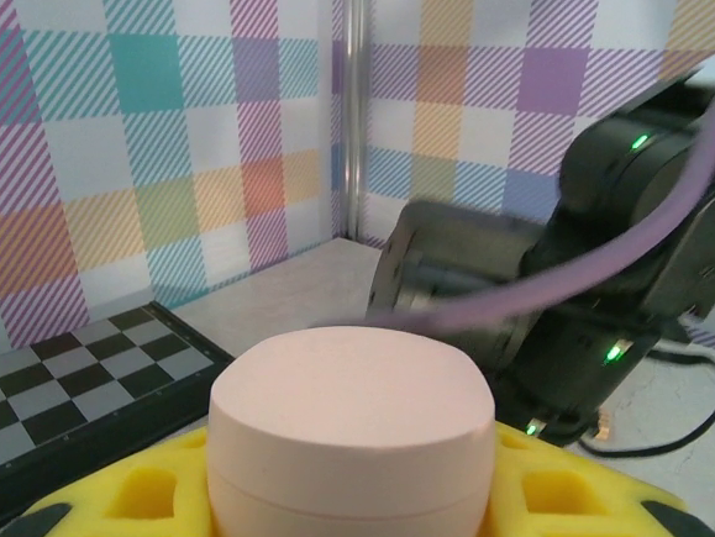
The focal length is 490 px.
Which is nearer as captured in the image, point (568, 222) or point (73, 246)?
point (568, 222)

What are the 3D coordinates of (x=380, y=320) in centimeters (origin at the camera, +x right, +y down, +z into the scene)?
(1.0, 2.2, 20.5)

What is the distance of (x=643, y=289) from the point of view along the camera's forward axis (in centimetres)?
18.3

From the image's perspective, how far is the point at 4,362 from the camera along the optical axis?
467 mm

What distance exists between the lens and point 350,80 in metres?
0.855

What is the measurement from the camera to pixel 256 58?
0.705m

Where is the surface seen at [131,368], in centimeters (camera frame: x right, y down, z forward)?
(-21.9, 9.7, 46.5)

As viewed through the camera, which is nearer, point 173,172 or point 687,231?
point 687,231

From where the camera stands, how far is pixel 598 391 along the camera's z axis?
0.710 feet

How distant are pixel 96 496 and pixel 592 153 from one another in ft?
0.704

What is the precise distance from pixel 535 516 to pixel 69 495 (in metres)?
0.059

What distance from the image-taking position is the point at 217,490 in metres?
0.060

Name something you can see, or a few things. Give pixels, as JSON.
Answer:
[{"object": "purple cable", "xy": [653, 235]}]

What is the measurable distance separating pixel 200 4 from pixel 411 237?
0.573 meters

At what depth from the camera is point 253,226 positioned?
0.784 metres

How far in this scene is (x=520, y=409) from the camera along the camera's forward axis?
235mm

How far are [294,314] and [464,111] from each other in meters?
0.427

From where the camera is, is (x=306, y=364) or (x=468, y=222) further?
(x=468, y=222)
